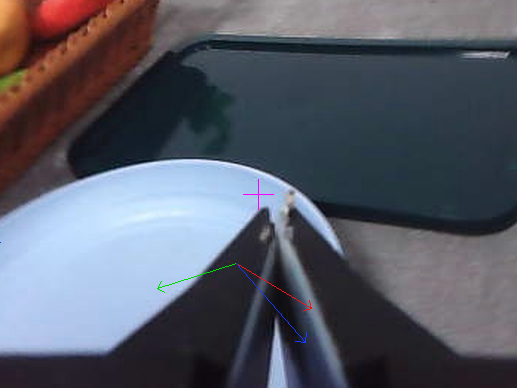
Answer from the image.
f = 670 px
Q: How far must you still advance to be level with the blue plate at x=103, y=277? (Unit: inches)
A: approx. 6.4 in
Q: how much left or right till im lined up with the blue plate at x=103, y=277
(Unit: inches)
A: left by 3.3 in
